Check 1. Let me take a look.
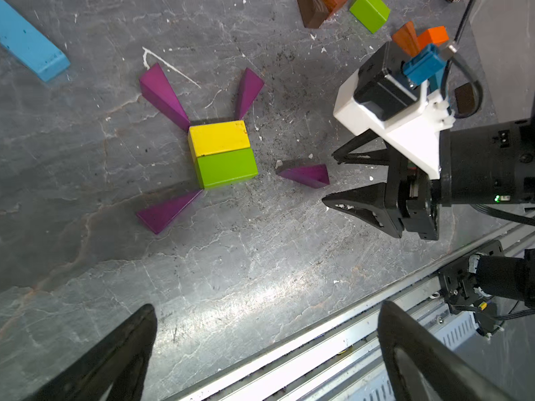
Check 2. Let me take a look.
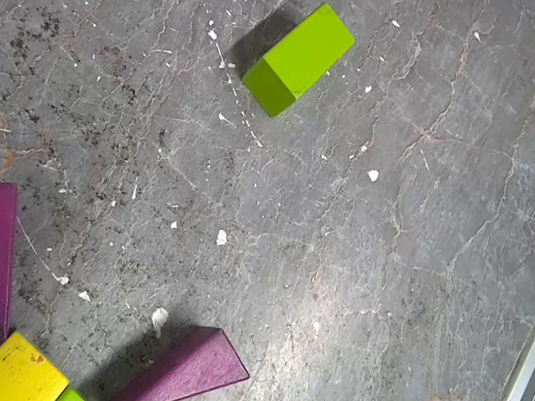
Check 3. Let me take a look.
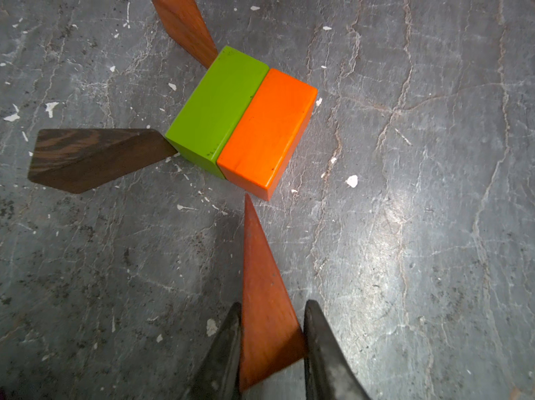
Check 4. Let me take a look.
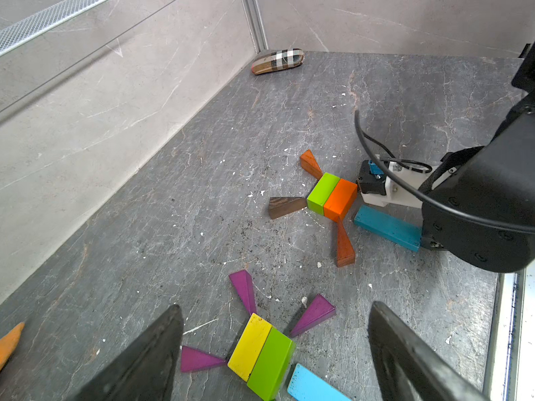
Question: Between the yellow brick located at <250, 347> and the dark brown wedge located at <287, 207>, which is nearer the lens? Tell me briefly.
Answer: That would be the yellow brick.

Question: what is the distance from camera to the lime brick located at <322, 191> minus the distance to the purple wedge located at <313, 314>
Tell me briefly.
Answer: That's about 89 millimetres.

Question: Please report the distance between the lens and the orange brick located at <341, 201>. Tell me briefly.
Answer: It's about 344 millimetres away.

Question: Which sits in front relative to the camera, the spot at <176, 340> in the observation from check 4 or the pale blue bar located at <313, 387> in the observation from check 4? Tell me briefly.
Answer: That would be the spot at <176, 340> in the observation from check 4.

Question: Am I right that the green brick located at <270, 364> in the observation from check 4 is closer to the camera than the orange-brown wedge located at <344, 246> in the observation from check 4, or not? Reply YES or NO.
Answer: YES.

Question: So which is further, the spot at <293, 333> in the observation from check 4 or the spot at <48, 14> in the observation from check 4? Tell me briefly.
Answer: The farther one is the spot at <48, 14> in the observation from check 4.

